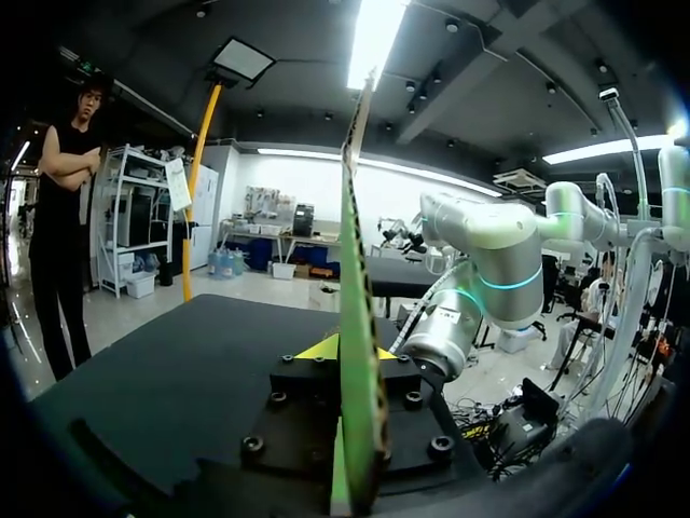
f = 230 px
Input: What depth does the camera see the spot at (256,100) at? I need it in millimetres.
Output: 3468
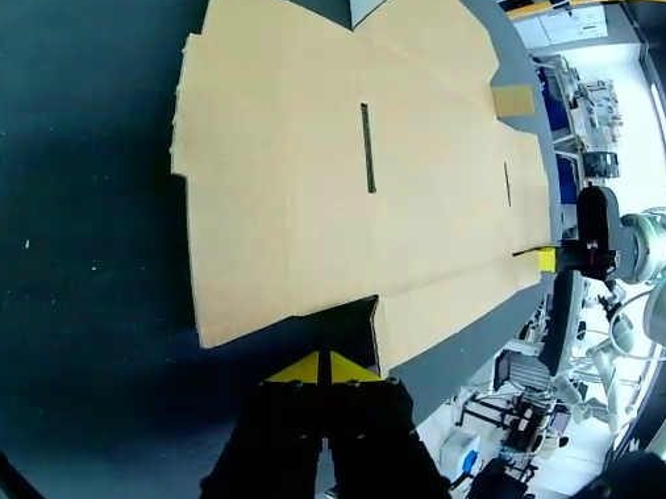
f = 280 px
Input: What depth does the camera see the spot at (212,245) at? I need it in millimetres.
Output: 82
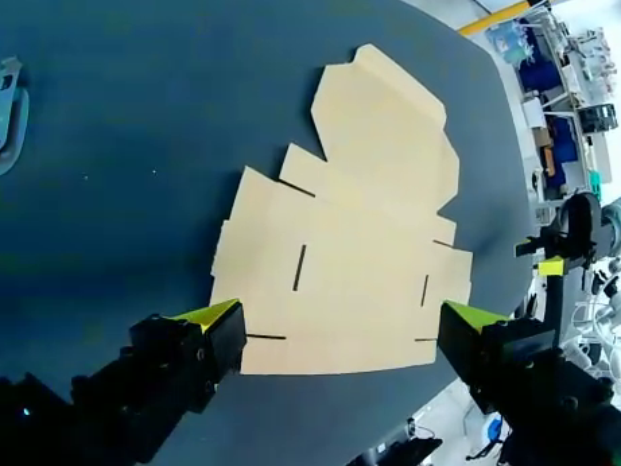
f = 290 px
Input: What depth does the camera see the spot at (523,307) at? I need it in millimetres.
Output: 1680
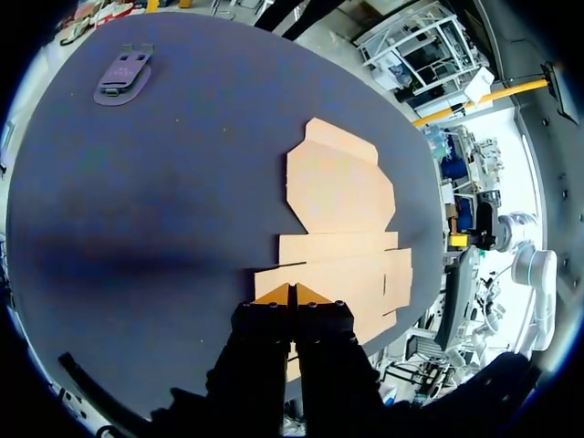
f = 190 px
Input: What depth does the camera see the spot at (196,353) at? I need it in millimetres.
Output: 154
